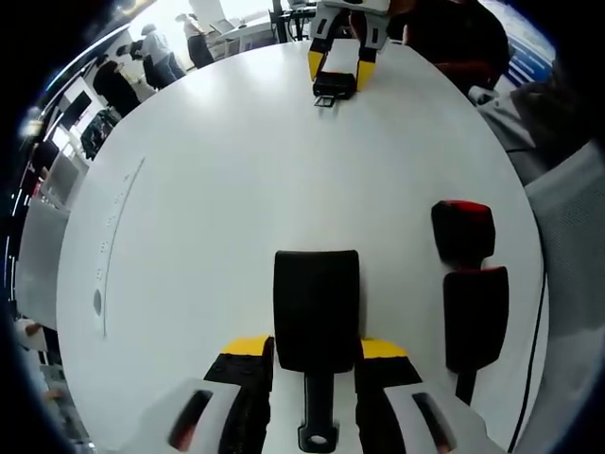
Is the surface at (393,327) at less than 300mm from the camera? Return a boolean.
true

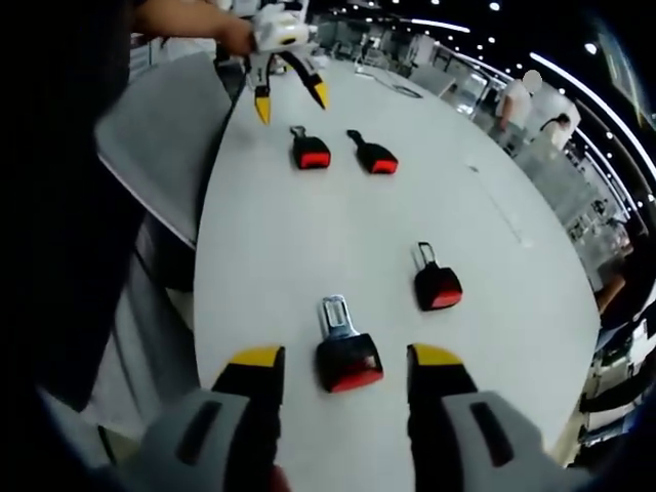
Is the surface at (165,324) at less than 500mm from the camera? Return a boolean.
true

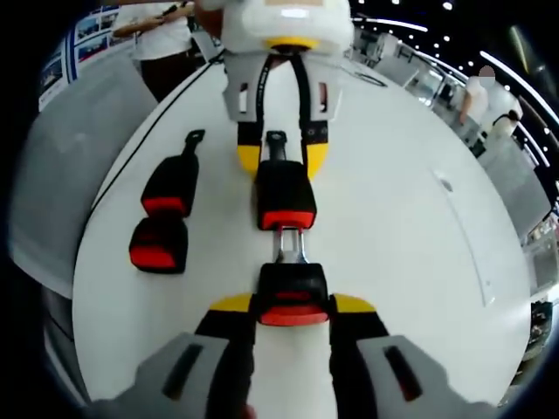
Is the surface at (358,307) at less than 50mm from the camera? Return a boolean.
false

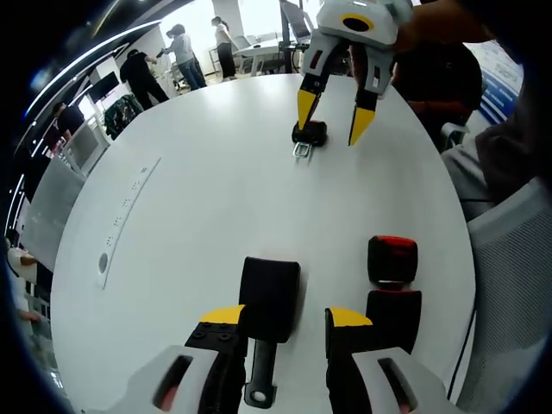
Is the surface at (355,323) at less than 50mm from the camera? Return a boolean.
false

